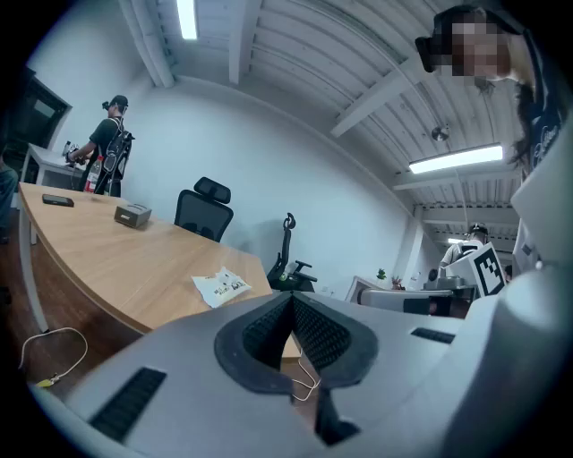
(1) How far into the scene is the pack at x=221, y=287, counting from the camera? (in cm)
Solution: Roughly 33.6 centimetres
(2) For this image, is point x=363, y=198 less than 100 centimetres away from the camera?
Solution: No
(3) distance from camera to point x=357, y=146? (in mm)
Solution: Roughly 2081 millimetres
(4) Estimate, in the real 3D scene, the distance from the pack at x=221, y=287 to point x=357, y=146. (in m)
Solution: Roughly 2.799 metres
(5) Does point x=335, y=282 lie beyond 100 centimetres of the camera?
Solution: Yes
